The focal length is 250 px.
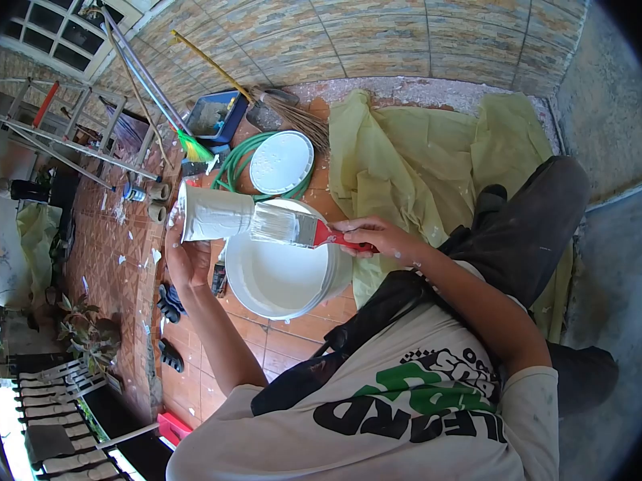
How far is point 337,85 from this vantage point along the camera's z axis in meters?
1.058

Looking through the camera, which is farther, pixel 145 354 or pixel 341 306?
pixel 145 354

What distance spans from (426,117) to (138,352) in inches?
82.36

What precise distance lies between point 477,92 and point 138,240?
2159 millimetres

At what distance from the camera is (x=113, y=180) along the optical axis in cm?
170.6

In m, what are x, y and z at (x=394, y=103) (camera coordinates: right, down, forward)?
(0.335, -0.621, 0.954)

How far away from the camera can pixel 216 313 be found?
14.33 inches

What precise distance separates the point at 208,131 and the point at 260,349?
1.267m

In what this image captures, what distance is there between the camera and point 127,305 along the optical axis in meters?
1.283

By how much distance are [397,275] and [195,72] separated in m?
1.413

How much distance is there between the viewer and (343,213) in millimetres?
954

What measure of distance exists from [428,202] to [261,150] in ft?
2.468

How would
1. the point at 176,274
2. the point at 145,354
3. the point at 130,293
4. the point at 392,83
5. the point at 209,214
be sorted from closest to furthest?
the point at 209,214, the point at 176,274, the point at 392,83, the point at 145,354, the point at 130,293

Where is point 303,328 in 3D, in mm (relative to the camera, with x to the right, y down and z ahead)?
(-67, 351, 935)

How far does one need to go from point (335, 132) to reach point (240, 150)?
504 mm

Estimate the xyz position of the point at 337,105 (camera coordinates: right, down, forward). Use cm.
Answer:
(7.8, -62.2, 101.3)

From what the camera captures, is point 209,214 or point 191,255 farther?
point 191,255

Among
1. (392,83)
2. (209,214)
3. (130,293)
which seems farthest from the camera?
(130,293)

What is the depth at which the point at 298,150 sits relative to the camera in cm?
99.2

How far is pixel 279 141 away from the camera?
1033 mm

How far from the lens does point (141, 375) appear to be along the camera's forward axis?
1146 millimetres

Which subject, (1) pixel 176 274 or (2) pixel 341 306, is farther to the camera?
(2) pixel 341 306

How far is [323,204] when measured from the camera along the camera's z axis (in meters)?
0.989
